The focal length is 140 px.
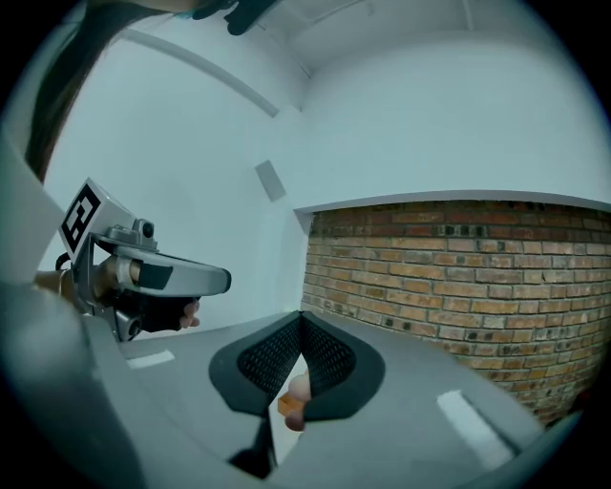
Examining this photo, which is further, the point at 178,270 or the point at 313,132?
the point at 313,132

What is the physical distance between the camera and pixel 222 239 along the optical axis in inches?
26.14

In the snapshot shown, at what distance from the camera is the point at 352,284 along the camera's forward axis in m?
0.682

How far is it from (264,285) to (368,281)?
1.835ft

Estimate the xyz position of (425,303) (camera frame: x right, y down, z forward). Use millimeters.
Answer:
(495, 253, 461)

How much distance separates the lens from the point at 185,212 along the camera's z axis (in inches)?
21.16

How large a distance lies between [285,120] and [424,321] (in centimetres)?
133.8

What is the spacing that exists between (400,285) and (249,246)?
0.769m

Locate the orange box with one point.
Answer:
(286, 400)

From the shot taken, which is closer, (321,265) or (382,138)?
(382,138)

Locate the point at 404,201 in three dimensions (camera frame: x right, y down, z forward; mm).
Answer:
(419, -171, 523)

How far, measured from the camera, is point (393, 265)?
0.576 m

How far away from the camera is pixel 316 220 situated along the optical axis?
0.897m

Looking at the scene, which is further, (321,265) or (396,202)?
(321,265)

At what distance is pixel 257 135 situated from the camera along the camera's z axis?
0.777 meters

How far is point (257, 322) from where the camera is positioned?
63.3 cm

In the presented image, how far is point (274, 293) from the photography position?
2.443 ft

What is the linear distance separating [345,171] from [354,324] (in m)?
0.753
